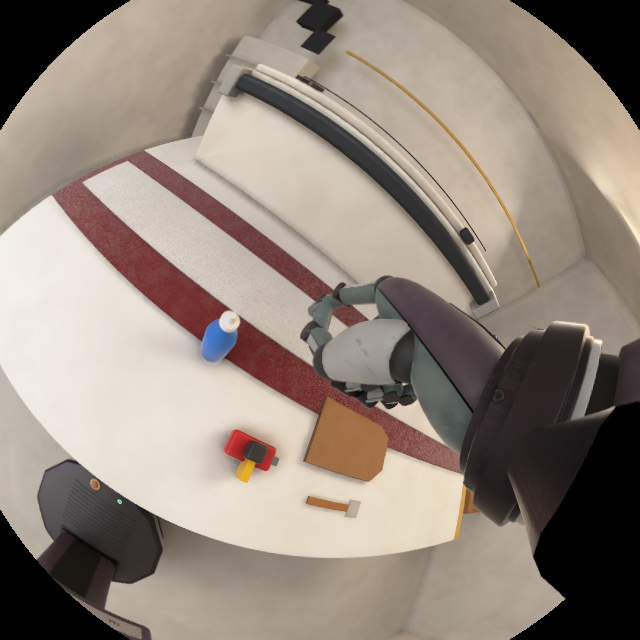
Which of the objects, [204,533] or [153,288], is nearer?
[204,533]

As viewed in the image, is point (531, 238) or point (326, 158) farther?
point (531, 238)

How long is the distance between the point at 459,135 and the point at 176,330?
2.852 metres

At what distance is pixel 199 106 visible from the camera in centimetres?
153.2

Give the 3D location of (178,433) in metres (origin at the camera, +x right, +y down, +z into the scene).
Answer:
(-0.299, 0.240, 0.366)

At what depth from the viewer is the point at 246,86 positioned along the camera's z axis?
0.429 metres

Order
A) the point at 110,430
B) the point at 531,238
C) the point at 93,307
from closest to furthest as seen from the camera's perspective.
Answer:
the point at 110,430 < the point at 93,307 < the point at 531,238

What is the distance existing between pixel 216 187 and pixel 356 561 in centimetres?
247.5

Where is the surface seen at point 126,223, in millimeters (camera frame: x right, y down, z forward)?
(-566, -283, 439)

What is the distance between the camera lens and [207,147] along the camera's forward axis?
0.666 metres

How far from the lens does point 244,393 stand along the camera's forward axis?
0.500 m

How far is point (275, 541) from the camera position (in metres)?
0.346

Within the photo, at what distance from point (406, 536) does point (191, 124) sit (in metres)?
4.015

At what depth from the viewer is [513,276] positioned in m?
2.302

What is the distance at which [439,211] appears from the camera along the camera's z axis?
0.657 meters

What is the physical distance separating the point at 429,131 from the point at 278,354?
2607 mm

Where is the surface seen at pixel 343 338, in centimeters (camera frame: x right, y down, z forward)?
(1.1, 0.9, 10.2)

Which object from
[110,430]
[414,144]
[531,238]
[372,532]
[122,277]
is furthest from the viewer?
[531,238]

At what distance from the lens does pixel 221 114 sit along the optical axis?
550 mm

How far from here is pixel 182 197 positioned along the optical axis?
60.3 cm

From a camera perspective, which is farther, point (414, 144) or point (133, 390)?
point (414, 144)

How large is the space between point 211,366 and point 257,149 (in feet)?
2.542

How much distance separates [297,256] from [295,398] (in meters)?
0.524
